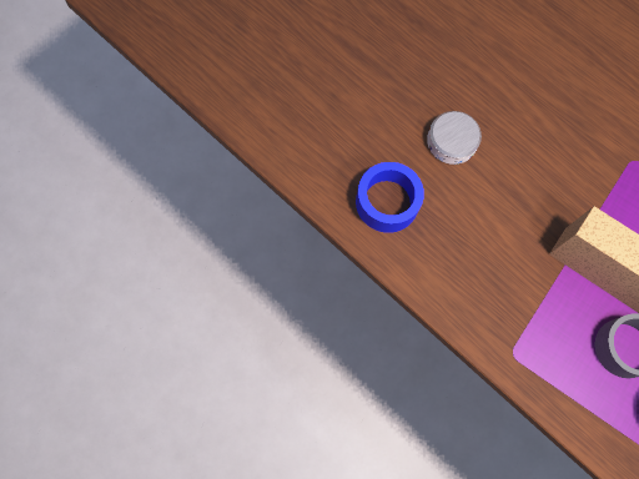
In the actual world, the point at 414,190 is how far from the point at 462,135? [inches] ~5 inches
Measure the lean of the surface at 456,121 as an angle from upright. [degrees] ~90 degrees
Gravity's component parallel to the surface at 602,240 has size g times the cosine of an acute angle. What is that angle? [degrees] ~90 degrees
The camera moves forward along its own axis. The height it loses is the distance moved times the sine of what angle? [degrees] ~73 degrees
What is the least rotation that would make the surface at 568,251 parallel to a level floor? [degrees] ~90 degrees
